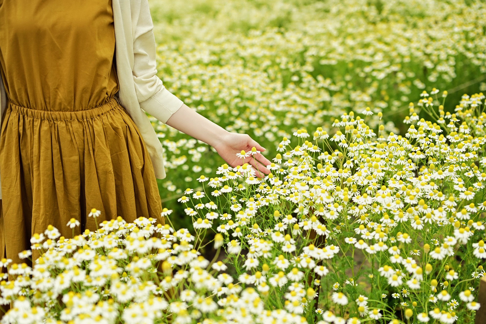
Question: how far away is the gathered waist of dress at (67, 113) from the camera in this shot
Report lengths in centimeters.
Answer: 149.0 cm.

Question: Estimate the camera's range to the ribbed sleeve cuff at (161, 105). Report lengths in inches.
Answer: The ribbed sleeve cuff at (161, 105) sits about 64.0 in away.

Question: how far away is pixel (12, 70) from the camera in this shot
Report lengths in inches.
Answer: Roughly 56.2 in.

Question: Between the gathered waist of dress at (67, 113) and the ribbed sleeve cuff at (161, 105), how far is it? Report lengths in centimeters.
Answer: My estimate is 25.6 cm.

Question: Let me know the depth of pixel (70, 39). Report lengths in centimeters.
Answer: I'd estimate 143.2 cm.

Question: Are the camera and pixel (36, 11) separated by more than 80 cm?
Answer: Yes

